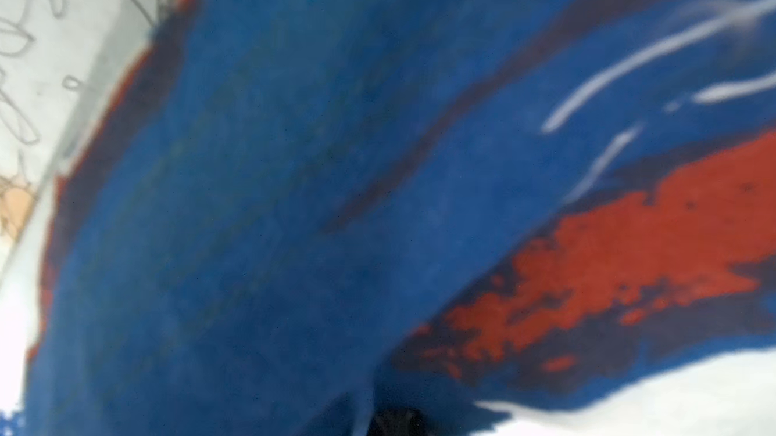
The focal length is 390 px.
Relative to the hand, does the fabric at (x=681, y=296) fall on the left or right?
Right
up or down, end-effector frame, gripper line to the fabric at (x=681, y=296), how far
Up: 0.047 m
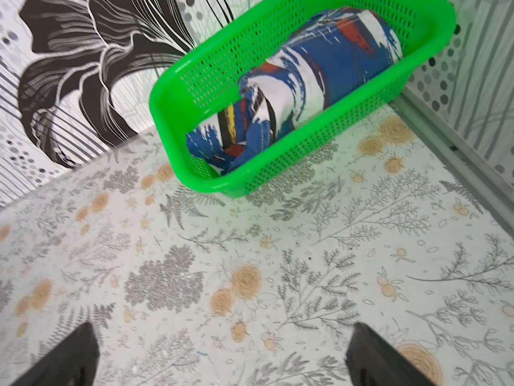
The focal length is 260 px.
Relative to the hand, does the cloth at (x=343, y=47) fall on the left or right?
Right
up or down, end-effector frame, gripper line to the green plastic basket at (x=193, y=90), how far
Up: 0.025 m
